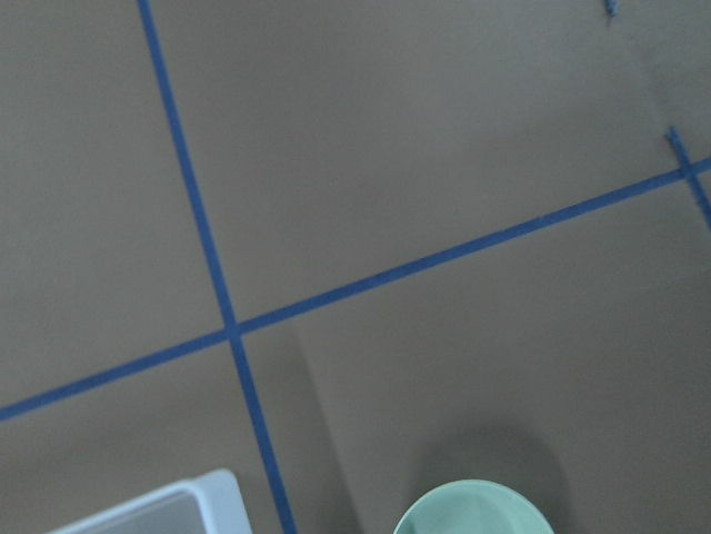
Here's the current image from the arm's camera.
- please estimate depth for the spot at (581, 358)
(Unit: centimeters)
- 40.4 cm
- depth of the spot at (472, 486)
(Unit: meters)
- 0.383 m
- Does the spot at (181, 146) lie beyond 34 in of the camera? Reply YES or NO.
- NO
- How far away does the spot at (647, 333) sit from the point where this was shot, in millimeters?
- 408 mm
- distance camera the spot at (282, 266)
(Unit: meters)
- 0.420 m
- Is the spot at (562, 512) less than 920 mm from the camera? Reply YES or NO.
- YES
